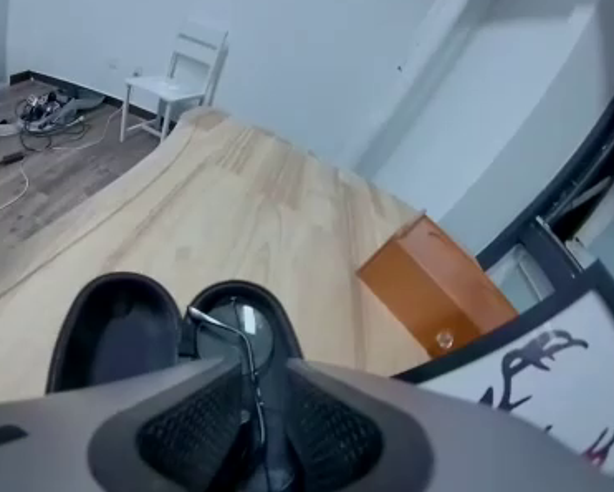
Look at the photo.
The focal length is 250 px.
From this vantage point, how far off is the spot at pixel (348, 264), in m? 0.32 m
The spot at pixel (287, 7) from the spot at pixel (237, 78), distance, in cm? 56 cm
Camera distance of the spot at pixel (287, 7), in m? 1.17 m
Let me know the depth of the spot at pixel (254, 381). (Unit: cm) 15 cm
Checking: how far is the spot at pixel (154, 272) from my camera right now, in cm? 18 cm
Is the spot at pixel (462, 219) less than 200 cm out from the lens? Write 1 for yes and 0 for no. 1
